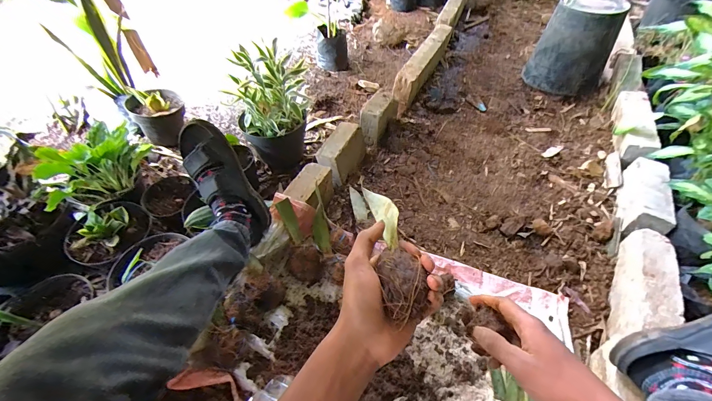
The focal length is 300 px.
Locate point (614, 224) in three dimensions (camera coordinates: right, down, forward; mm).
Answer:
(732, 67, 859)

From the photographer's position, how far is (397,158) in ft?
3.653

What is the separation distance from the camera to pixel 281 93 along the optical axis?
89.7 cm

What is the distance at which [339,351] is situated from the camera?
257 millimetres

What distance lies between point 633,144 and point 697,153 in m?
0.165

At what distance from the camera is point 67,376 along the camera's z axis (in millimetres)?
240

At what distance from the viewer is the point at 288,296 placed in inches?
29.32

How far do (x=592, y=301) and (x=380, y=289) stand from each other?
765 millimetres

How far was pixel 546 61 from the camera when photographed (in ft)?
4.296

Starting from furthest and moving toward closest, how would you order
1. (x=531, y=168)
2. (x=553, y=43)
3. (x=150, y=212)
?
(x=553, y=43), (x=531, y=168), (x=150, y=212)

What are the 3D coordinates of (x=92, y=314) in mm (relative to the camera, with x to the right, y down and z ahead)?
(-256, 111, 294)

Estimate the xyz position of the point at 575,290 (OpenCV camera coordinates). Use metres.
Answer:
(0.566, 0.231, 0.783)

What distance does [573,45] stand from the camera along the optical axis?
48.41 inches

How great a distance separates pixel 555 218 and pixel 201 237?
0.968m

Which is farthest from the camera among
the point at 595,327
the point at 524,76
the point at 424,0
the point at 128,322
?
the point at 424,0

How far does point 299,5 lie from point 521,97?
1.080m

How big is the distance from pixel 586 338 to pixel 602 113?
98.9 cm

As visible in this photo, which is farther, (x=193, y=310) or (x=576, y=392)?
(x=193, y=310)

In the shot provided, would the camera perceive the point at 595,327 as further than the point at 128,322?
Yes

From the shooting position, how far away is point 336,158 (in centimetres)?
93.0

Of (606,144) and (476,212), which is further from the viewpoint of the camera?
(606,144)

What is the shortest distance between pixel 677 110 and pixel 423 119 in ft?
2.625

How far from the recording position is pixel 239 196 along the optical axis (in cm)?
65.9
